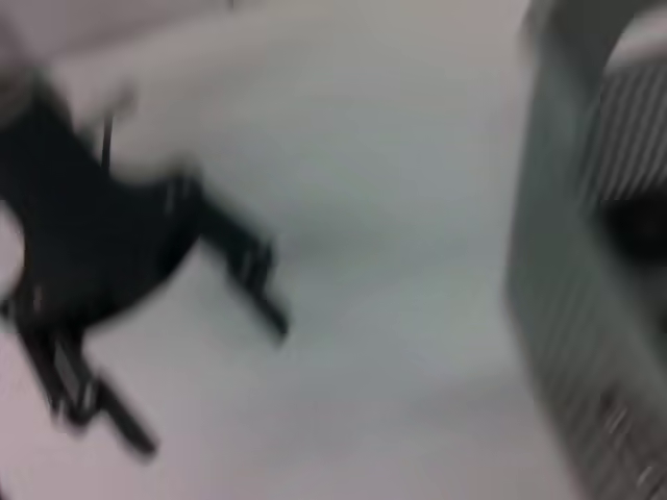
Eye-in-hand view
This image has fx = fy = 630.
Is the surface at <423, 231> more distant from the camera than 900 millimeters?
no
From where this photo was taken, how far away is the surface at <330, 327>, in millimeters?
about 426 millimeters
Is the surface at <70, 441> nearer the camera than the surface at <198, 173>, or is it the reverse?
the surface at <70, 441>
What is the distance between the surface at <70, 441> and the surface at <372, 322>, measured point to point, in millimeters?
about 209 millimeters
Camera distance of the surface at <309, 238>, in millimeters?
about 468 millimeters
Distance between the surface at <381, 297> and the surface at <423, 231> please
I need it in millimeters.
about 61 millimeters
